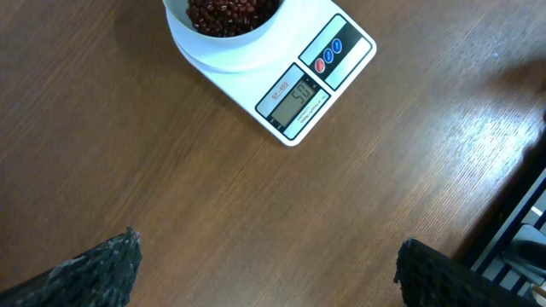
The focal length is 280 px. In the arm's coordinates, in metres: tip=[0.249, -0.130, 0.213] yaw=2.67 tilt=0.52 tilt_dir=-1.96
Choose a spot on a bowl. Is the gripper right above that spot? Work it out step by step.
Bowl: pixel (226, 41)
Where the gripper would land: (281, 195)
Offset right in the image ≈ -0.049 m
Offset up in the image ≈ 0.145 m
Image right, in the arm's axes = (cos(yaw), sin(yaw)) = (cos(2.67), sin(2.67)) = (-0.891, 0.454)
Image up, in the arm's axes = (-sin(yaw), cos(yaw)) = (-0.454, -0.891)
Move = offset right × image right + offset up × image up = -0.049 × (-0.891, 0.454) + 0.145 × (-0.454, -0.891) = (-0.022, -0.151) m
New position = tip + move = (0.249, -0.130) + (-0.022, -0.151) = (0.227, -0.281) m
Distance to move = √((-0.022)² + (-0.151)²) = 0.153 m
Lined up (within 0.02 m)? 0.153 ≥ 0.02, so no
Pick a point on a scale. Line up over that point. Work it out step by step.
Scale: pixel (285, 73)
Where the gripper would land: (281, 195)
Offset right in the image ≈ 0.004 m
Offset up in the image ≈ 0.133 m
Image right, in the arm's axes = (cos(yaw), sin(yaw)) = (cos(2.67), sin(2.67)) = (-0.891, 0.454)
Image up, in the arm's axes = (-sin(yaw), cos(yaw)) = (-0.454, -0.891)
Move = offset right × image right + offset up × image up = 0.004 × (-0.891, 0.454) + 0.133 × (-0.454, -0.891) = (-0.064, -0.117) m
New position = tip + move = (0.249, -0.130) + (-0.064, -0.117) = (0.185, -0.247) m
Distance to move = √((-0.064)² + (-0.117)²) = 0.133 m
Lined up to begin with (within 0.02 m)? 0.133 ≥ 0.02, so no
